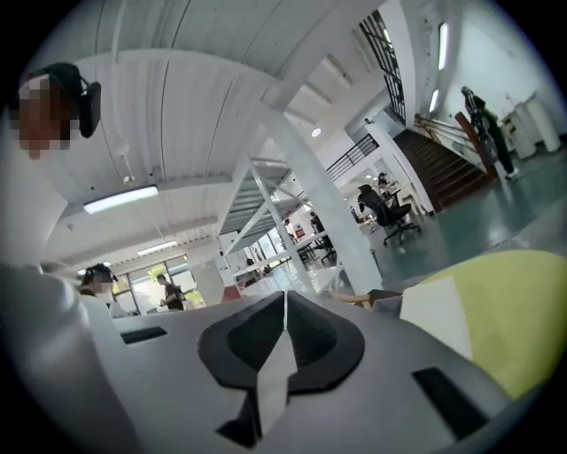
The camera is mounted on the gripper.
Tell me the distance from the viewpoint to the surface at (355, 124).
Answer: 5.40 meters.
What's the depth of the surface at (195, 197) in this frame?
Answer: 2.65 meters.
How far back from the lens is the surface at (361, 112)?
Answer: 4.87 meters.
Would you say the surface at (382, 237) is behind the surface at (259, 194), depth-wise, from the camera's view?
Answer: Yes.
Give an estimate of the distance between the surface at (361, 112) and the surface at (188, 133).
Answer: 7.50 meters.
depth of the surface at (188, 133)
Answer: 1.34 meters.
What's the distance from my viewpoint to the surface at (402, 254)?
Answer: 1.45 meters.
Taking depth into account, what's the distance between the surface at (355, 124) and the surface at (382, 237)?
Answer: 6.24 meters.
